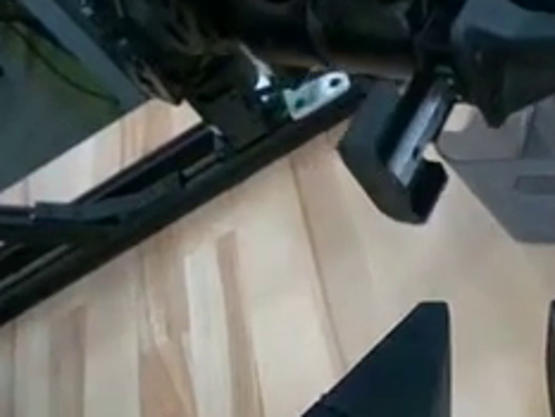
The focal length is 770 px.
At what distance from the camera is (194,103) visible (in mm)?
578

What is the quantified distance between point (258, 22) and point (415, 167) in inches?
4.74

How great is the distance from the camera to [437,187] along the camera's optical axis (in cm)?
32.2

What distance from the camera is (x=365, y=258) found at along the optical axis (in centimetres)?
49.1

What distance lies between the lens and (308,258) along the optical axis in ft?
1.71

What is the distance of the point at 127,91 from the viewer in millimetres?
1764

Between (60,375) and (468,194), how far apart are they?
0.32 m

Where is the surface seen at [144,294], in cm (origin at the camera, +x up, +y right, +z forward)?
(-6.3, -9.3, 59.7)

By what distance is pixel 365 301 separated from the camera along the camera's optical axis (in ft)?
1.53

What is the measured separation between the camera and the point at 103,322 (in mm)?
602

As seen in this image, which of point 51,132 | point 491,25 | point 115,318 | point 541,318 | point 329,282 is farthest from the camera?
point 51,132

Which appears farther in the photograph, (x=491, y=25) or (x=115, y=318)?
(x=115, y=318)

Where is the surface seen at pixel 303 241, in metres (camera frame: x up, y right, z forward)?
(-0.023, 0.020, 0.534)

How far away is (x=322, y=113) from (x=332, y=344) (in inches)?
7.76

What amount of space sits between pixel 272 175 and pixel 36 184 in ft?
0.96

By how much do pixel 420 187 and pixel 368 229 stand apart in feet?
0.65

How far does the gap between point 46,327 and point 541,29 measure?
476 millimetres

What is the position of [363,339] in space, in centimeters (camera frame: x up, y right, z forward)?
(-7.6, 5.1, 45.1)

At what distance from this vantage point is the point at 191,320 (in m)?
0.55

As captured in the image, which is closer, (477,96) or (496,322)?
(477,96)

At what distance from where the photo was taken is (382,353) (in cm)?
8.6

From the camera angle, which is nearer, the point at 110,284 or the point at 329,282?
the point at 329,282

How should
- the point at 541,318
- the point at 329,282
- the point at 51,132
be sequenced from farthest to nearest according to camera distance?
the point at 51,132, the point at 329,282, the point at 541,318
